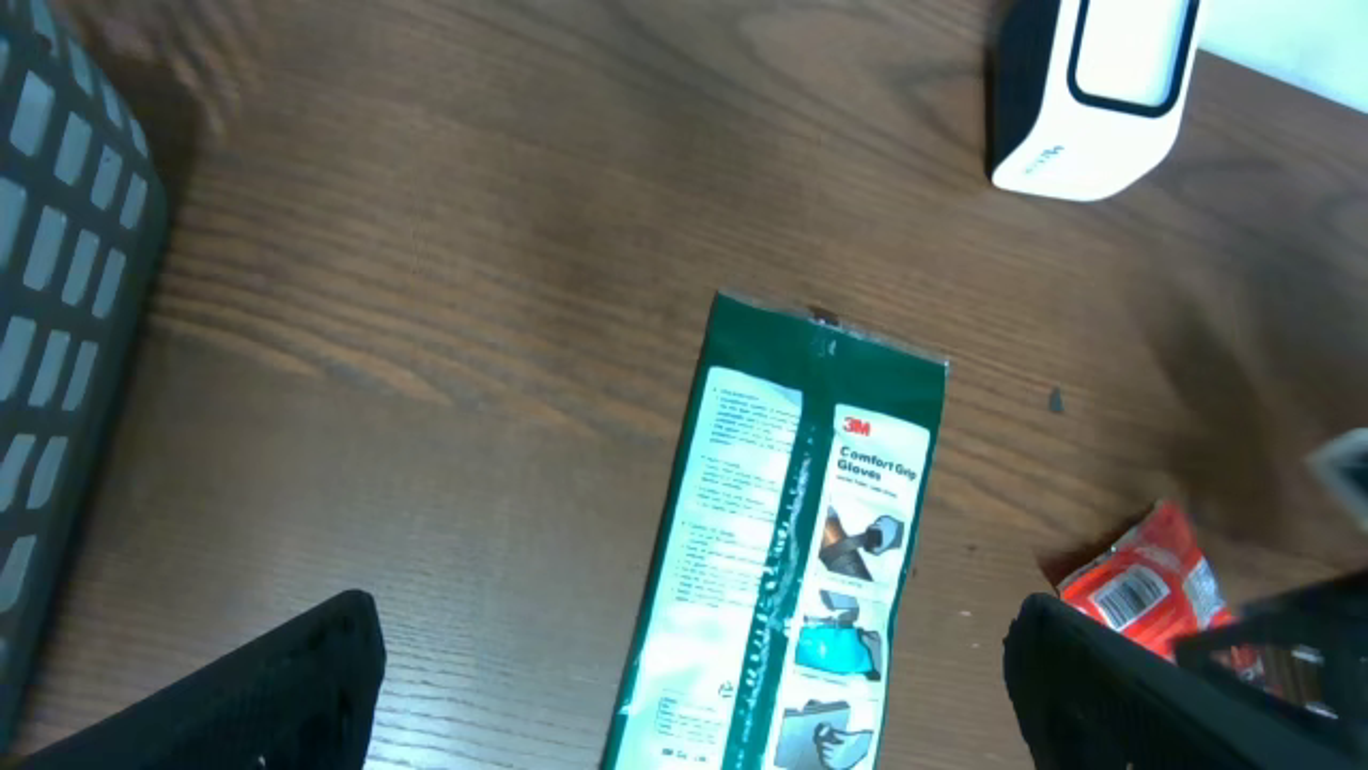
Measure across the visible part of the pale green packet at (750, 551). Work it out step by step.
Actual size ≈ 13.0 cm
Opposite edges: (662, 530), (901, 588)
Size in pixels = √((901 - 662)² + (588 - 530)²) = 246 px
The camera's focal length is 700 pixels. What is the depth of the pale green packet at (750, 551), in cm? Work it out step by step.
Depth = focal length · actual size / size in pixels = 700 · 13.0 / 246 = 37.0 cm
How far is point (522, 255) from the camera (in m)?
0.357
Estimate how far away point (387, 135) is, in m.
0.350
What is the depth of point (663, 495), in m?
0.356
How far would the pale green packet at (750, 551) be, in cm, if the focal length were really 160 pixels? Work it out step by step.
Depth = focal length · actual size / size in pixels = 160 · 13.0 / 246 = 8.5 cm
